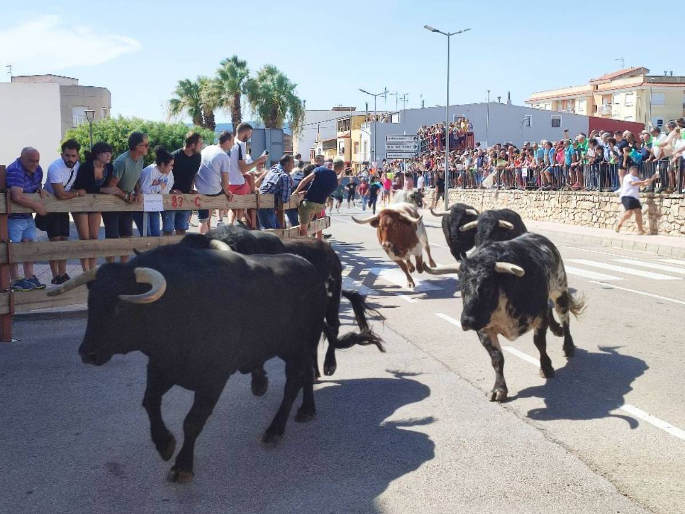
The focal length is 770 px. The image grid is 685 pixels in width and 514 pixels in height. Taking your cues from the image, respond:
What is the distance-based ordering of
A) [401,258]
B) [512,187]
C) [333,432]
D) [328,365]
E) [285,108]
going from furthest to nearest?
[285,108]
[512,187]
[401,258]
[328,365]
[333,432]

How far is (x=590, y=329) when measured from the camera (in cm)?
894

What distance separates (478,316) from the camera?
602 cm

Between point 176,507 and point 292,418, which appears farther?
point 292,418

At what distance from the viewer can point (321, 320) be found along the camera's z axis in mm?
5805

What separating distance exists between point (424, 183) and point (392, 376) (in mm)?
37799

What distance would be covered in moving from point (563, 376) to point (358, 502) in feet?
10.8

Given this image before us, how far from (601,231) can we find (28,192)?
1868cm

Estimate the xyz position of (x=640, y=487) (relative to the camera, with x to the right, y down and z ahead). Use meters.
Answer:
(1.72, 1.33, 4.47)

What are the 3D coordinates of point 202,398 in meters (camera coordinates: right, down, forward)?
(-0.84, 0.85, 4.64)

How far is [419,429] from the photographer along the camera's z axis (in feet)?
18.1

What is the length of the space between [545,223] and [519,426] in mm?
23616

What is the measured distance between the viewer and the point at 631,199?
21156 millimetres

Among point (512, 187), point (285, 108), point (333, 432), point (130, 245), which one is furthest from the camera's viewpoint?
point (285, 108)

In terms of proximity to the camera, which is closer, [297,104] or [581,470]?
[581,470]

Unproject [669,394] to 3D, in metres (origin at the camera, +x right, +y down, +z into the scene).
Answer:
(2.68, 1.13, 6.33)

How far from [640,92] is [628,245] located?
196ft

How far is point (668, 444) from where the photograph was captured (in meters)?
5.15

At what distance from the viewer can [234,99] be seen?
44.8 metres

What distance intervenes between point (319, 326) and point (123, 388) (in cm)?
201

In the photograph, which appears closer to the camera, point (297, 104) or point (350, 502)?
point (350, 502)

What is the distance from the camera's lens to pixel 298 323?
544cm

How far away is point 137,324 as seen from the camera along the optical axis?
444 cm
